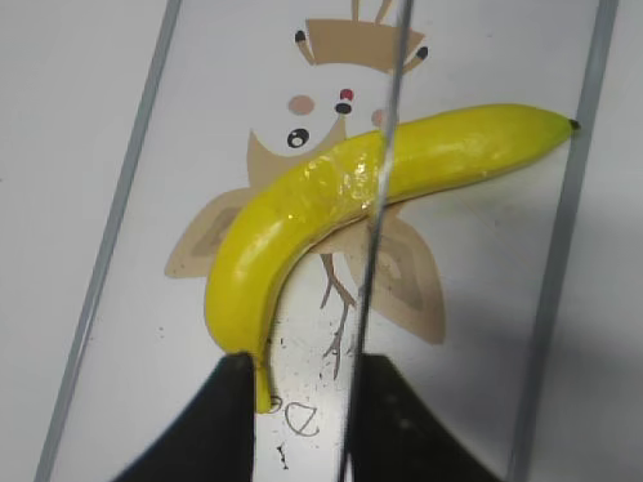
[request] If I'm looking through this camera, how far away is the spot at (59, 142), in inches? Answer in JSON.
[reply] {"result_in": 13.3}
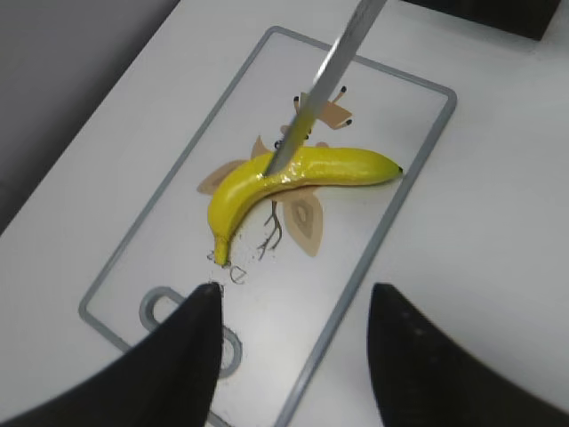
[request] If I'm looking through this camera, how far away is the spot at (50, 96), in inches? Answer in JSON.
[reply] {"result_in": 19.5}
